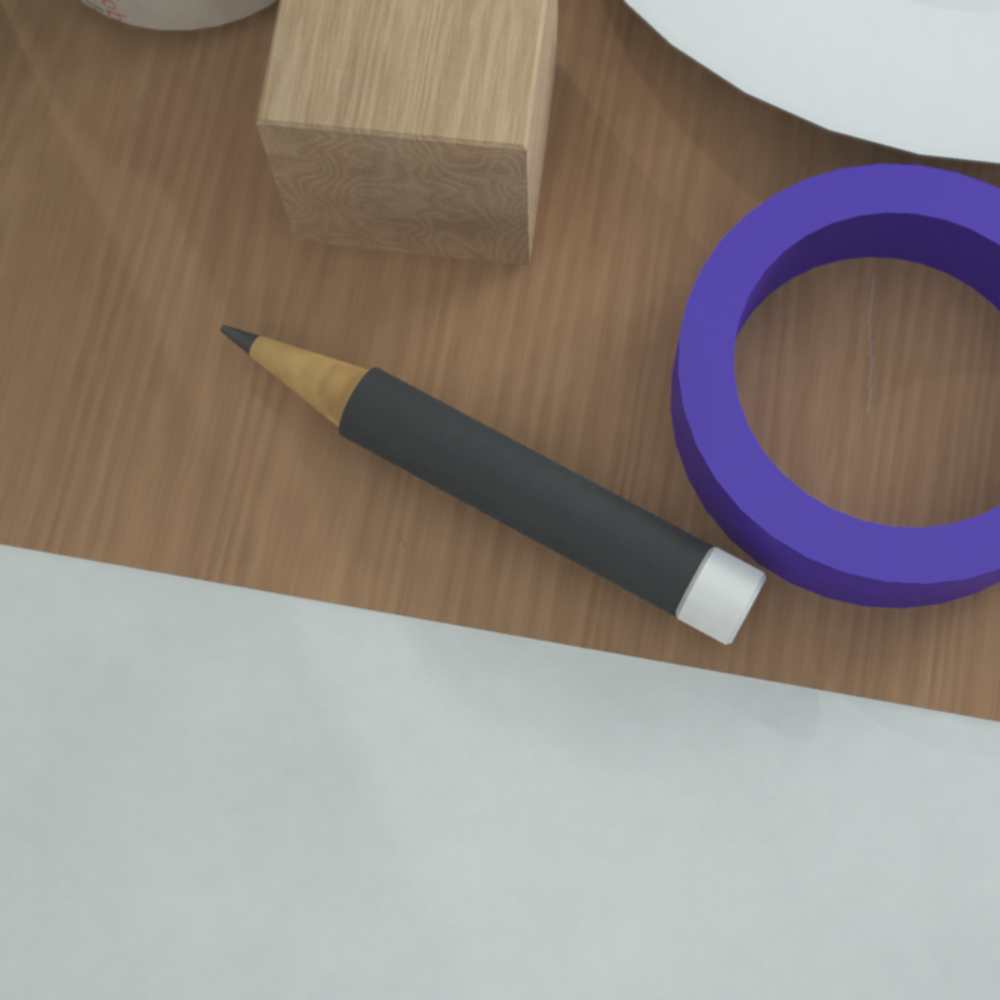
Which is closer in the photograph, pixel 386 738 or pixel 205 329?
pixel 386 738

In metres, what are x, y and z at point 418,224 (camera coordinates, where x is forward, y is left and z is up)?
(0.379, 0.019, 0.066)

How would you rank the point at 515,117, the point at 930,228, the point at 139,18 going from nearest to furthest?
the point at 515,117
the point at 930,228
the point at 139,18

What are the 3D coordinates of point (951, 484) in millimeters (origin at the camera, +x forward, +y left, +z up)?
(375, -106, 4)

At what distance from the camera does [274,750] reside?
36.2cm

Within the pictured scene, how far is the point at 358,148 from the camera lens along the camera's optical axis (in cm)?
34.7

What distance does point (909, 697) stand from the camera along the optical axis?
1.183 ft

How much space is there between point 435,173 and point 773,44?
9.8 cm

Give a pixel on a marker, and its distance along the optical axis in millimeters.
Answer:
(519, 487), 359 millimeters

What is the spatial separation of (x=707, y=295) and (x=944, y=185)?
0.062 m

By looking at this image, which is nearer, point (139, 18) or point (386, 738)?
point (386, 738)

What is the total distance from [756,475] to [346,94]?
0.122 meters

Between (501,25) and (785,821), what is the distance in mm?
186

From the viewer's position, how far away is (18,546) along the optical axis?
1.237 feet

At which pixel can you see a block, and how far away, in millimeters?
(411, 122), 341 millimeters

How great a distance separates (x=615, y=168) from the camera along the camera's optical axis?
1.317 ft

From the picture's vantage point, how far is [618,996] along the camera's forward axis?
13.55 inches

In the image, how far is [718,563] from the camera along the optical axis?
353 mm

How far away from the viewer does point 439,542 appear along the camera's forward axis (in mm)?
374
